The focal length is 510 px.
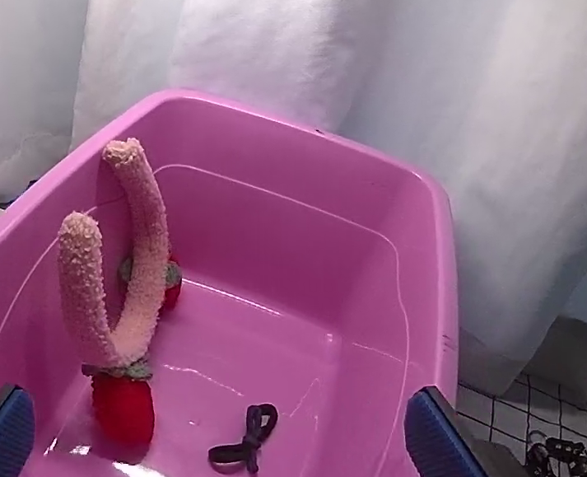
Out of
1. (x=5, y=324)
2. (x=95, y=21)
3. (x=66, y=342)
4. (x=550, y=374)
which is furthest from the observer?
(x=550, y=374)

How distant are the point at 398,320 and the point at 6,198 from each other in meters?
0.43

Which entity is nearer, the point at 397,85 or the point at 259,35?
the point at 259,35

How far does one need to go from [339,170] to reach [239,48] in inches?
5.04

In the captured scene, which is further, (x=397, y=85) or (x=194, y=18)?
(x=397, y=85)

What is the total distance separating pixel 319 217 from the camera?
0.44 m

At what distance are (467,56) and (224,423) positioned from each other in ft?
1.19

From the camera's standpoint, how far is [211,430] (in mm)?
381

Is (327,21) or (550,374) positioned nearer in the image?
(327,21)

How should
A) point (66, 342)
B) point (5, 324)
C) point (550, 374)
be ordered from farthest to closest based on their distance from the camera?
point (550, 374), point (66, 342), point (5, 324)

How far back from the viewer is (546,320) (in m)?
0.42

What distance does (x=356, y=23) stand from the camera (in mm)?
352

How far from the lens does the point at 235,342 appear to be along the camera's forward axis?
0.45 m

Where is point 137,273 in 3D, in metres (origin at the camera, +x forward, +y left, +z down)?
(0.404, 0.128, 0.029)

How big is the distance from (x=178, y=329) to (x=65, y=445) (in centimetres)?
15.2

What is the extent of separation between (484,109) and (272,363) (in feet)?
0.94

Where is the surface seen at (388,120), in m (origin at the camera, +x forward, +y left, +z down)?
(0.443, -0.087, -0.105)

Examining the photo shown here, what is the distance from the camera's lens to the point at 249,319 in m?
0.48

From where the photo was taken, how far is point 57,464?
31.8 cm

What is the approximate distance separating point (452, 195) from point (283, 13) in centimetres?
21.4

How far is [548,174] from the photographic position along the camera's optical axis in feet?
1.14

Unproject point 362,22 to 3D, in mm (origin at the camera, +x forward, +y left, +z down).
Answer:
(356, -56, -161)

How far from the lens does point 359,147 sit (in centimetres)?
40.6
